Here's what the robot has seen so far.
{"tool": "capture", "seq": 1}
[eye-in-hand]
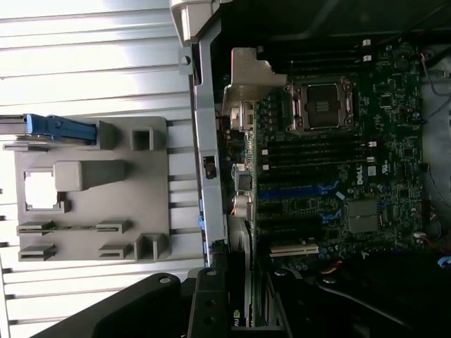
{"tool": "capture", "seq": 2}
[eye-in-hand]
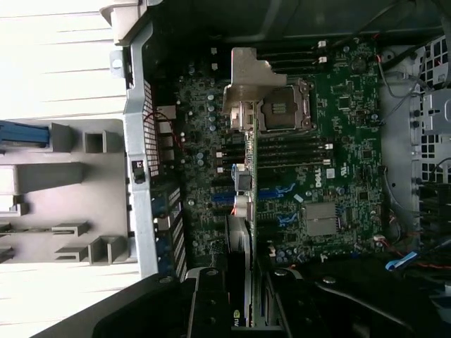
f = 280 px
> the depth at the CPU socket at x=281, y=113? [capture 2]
37.7cm
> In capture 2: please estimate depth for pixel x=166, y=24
28.9cm
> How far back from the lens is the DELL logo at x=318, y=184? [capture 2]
38.8cm
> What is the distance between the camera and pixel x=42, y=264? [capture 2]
40.9cm
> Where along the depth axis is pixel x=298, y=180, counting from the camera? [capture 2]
38.7cm
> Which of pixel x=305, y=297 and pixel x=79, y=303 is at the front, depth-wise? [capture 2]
Pixel x=305, y=297
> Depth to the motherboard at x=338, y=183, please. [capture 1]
38.5cm
